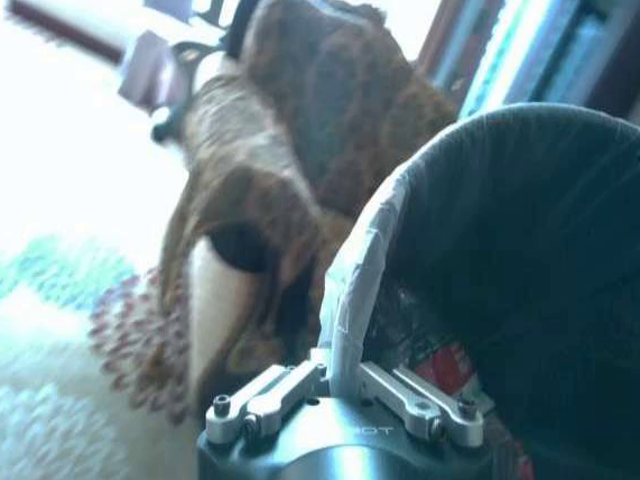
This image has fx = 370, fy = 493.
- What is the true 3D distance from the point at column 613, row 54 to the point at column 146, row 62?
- About 7.5 ft, straight-line.
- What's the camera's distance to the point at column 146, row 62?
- The depth is 5.8 ft.
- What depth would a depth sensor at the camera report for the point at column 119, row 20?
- About 6.4 ft from the camera.
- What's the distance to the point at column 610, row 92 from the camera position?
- Maybe 6.1 ft.
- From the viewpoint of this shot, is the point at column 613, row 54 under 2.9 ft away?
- no
